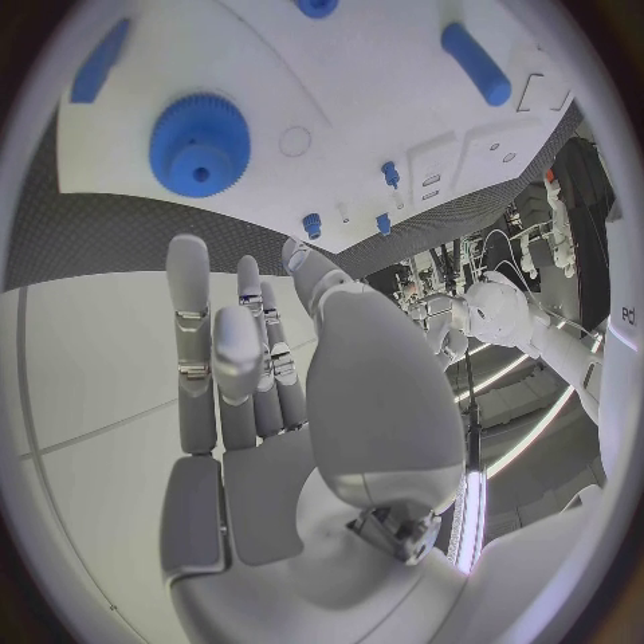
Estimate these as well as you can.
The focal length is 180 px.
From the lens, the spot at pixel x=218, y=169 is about 83 millimetres away.
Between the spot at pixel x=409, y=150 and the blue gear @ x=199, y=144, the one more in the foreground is the blue gear @ x=199, y=144.
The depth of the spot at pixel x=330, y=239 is 292 millimetres.
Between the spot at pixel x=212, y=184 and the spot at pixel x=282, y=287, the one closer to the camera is the spot at pixel x=212, y=184.
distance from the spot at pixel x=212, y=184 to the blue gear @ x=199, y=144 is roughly 29 millimetres
